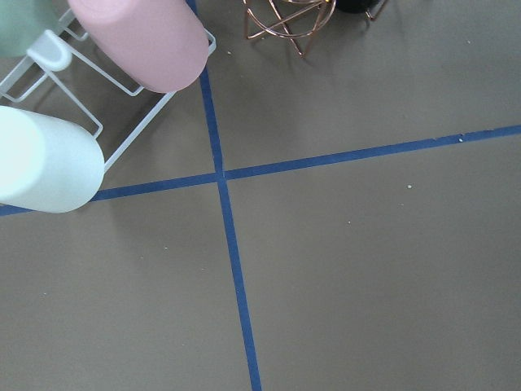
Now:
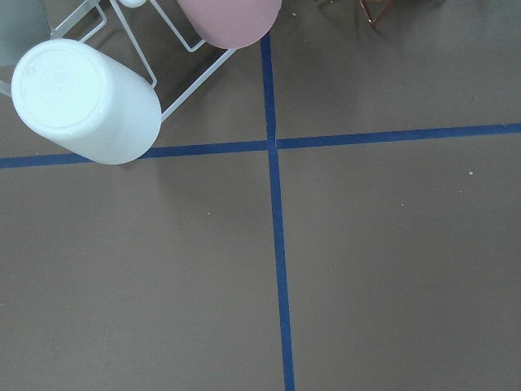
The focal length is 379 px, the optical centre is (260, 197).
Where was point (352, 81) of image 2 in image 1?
[290, 110]
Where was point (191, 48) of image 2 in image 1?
[133, 93]
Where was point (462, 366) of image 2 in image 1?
[423, 370]
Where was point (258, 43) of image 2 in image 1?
[197, 83]
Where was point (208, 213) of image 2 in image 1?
[164, 248]
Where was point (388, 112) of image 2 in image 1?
[327, 136]
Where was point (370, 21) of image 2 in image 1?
[301, 54]
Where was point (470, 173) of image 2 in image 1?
[409, 186]
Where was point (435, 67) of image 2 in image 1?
[366, 90]
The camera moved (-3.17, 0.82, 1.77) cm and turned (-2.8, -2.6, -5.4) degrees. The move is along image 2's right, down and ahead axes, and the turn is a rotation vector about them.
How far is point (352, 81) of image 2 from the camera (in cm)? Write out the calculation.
Same point in image 1: (290, 110)
Lens distortion: small
With the camera's turn undone = (290, 110) rotated by (2.8, 2.6, 5.4) degrees = (317, 94)
Shift in x = 317 − 352 = -35 px
Pixels from centre = 317 − 260 = 57 px
Depth = (focal length × move right − pixels from centre × move ahead) / shift = (379 × (-3.17) − 57 × 1.77) / (-35) = (-1201.43 − 100.89) / (-35) = -1302.32 / (-35) = 37.2 cm
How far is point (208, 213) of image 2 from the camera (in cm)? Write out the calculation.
Same point in image 1: (164, 248)
Lens distortion: small
With the camera's turn undone = (164, 248) rotated by (2.8, 2.6, 5.4) degrees = (179, 221)
Shift in x = 179 − 208 = -29 px
Pixels from centre = 179 − 260 = -81 px
Depth = (focal length × move right − pixels from centre × move ahead) / shift = (379 × (-3.17) − (-81) × 1.77) / (-29) = (-1201.43 − (-143.37)) / (-29) = -1058.06 / (-29) = 36.5 cm
